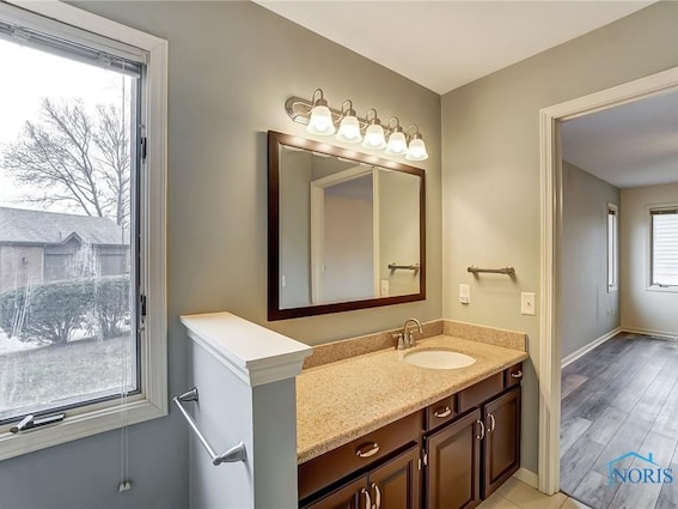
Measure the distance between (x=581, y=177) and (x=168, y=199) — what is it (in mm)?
4951

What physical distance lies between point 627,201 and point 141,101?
7036 millimetres

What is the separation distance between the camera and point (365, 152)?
6.50ft

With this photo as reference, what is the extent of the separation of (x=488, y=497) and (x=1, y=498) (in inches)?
81.5

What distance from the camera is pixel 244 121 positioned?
1546mm

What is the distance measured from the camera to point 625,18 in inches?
61.8

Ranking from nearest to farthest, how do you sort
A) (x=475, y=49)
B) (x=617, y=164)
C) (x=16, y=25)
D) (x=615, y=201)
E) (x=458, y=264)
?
(x=16, y=25) < (x=475, y=49) < (x=458, y=264) < (x=617, y=164) < (x=615, y=201)

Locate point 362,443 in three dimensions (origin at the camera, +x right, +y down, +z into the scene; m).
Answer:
(0.09, 0.66, 1.18)

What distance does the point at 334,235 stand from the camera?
1855mm

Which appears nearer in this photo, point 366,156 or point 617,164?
point 366,156

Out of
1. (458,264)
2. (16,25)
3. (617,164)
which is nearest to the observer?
(16,25)

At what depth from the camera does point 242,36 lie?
1541 millimetres

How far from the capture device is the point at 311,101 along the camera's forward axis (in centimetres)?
175

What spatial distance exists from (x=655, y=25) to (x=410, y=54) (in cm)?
113

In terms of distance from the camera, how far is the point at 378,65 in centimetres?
204

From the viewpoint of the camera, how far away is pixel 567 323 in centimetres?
394

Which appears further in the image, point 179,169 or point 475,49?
point 475,49

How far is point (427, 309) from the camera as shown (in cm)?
229

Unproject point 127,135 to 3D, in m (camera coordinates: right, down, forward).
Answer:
(-0.80, -0.45, 1.32)

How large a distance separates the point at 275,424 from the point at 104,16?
1473 millimetres

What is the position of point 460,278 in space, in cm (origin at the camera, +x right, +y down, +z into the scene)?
(84, 16, 229)

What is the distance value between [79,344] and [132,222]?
464mm

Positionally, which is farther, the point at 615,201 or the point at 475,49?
the point at 615,201
